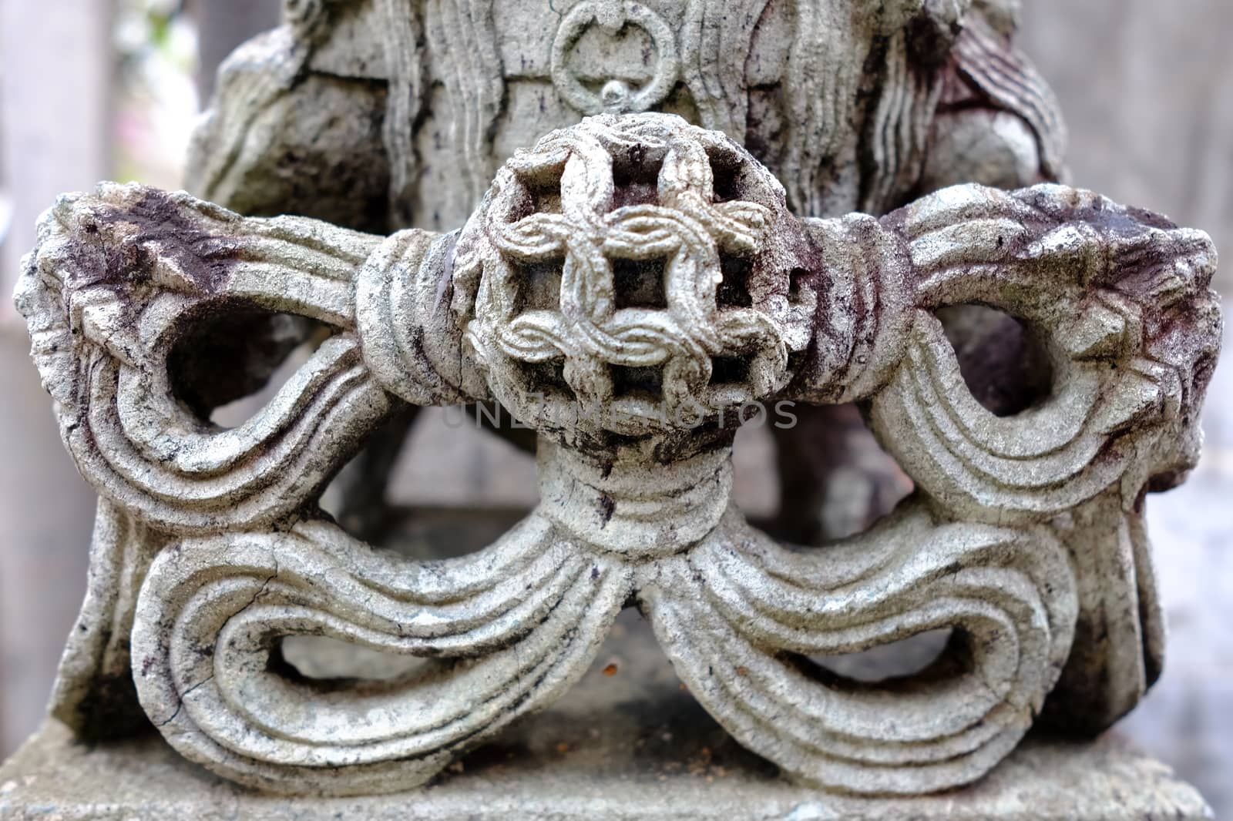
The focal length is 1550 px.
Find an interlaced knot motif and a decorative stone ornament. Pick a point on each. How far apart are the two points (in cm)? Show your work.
Interlaced knot motif: pixel (629, 275), depth ≈ 38.4 cm
Decorative stone ornament: pixel (622, 460), depth ≈ 42.0 cm
Difference in the image plane ≈ 4.7 cm
Depth difference = 42.0 - 38.4 = 3.6 cm
Straight-line distance = √(difference in the image plane² + depth difference²) = √(4.7² + 3.6²) = 5.9 cm
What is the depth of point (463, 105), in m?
0.466
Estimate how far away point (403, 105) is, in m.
0.488
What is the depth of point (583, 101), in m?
0.447
